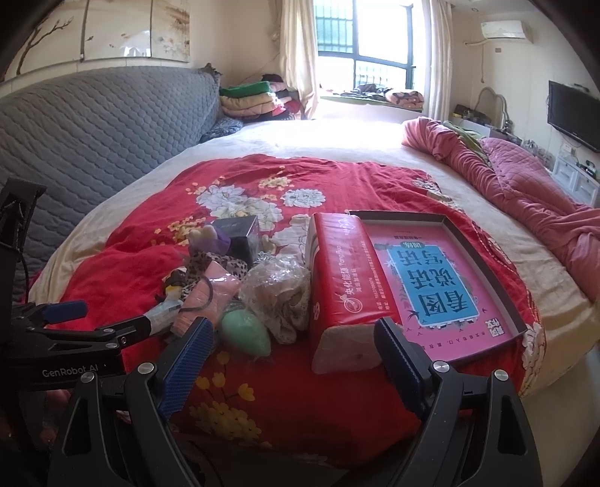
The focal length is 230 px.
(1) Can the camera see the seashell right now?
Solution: No.
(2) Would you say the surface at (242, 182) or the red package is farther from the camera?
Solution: surface at (242, 182)
